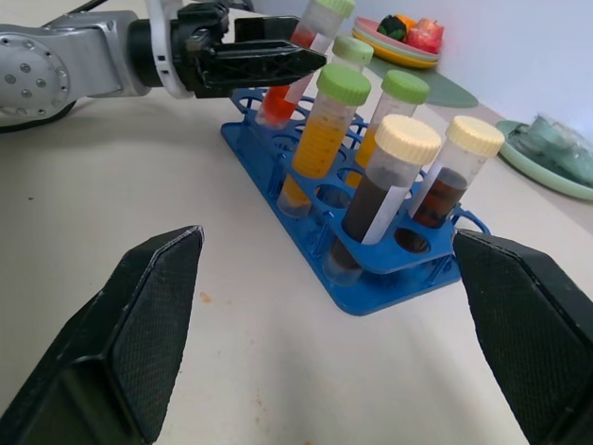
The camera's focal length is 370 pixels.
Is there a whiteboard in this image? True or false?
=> false
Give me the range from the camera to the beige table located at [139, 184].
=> ~286 mm
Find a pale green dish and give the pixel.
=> [549, 156]
